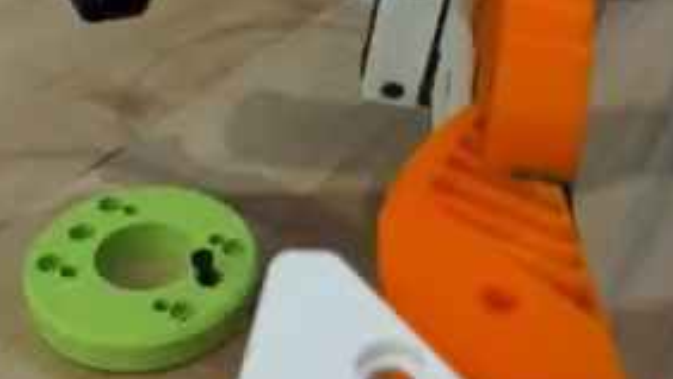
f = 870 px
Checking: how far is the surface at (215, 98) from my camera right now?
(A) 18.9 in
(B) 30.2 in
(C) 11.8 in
(A)
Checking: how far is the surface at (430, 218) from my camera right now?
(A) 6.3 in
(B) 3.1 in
(A)
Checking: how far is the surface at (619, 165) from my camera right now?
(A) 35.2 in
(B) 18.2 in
(B)
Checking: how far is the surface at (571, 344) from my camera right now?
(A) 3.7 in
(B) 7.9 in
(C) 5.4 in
(C)
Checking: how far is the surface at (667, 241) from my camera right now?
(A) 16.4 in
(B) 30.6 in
(A)
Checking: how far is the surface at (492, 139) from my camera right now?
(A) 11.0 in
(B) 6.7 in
(B)
